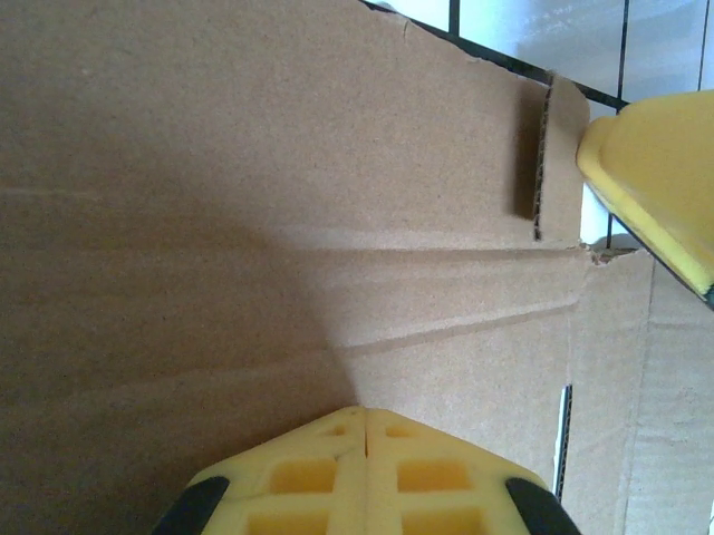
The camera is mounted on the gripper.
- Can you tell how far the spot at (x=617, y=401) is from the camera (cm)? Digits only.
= 19.2
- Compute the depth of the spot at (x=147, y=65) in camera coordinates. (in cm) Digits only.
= 6.3
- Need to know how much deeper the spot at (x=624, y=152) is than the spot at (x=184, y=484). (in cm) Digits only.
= 4.3
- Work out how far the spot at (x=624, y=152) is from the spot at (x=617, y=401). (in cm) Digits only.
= 12.5
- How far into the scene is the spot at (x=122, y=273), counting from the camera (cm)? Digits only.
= 6.4
